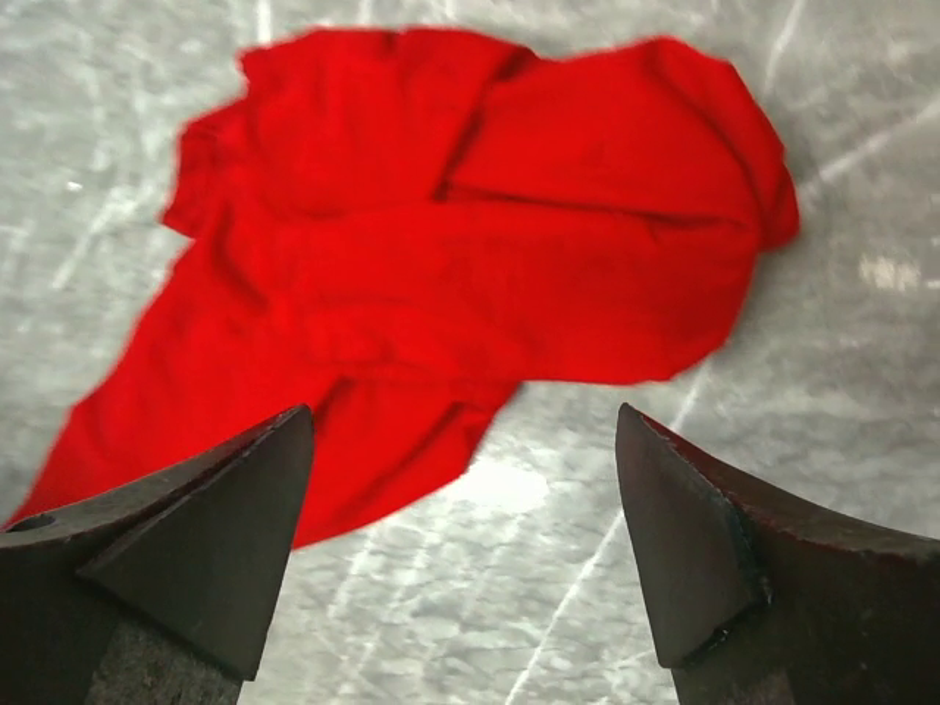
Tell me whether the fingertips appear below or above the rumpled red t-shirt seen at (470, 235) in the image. below
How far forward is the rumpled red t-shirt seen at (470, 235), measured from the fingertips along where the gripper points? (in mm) about 113 millimeters
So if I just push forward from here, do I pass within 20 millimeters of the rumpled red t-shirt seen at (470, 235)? no
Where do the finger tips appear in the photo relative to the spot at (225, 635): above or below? above
